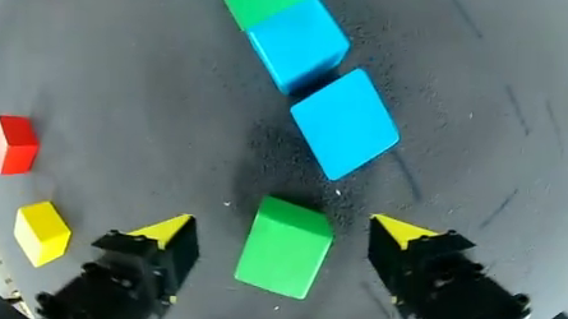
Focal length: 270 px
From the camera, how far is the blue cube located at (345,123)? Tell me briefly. In camera coordinates, the blue cube located at (345,123) has a depth of 91 mm.
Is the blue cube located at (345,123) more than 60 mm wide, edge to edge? No
